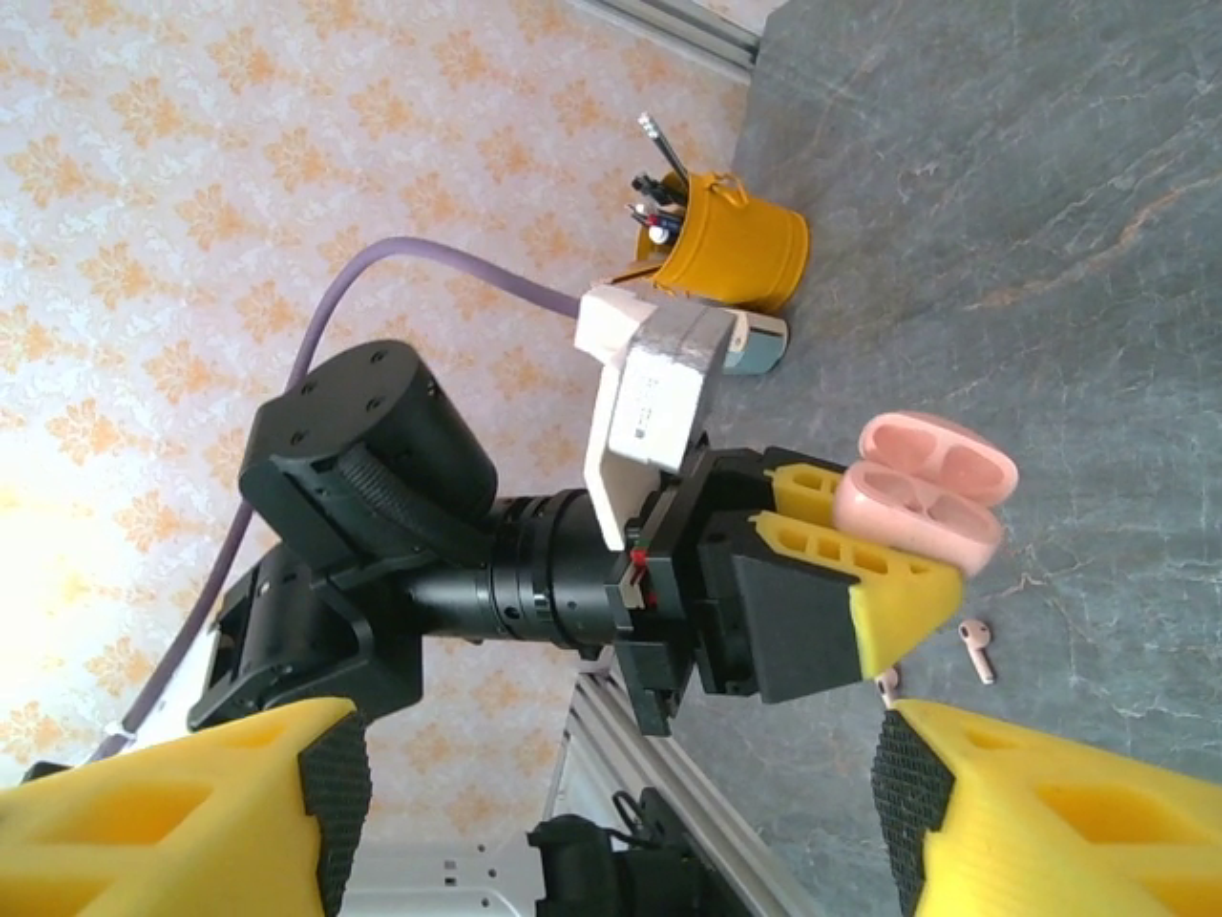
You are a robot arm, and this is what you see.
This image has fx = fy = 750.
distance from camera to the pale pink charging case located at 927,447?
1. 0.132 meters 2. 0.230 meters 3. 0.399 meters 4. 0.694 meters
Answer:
2. 0.230 meters
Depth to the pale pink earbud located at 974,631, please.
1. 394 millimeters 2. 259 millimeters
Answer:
1. 394 millimeters
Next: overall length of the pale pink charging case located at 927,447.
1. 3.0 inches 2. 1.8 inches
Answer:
2. 1.8 inches
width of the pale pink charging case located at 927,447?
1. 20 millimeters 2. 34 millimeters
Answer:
1. 20 millimeters
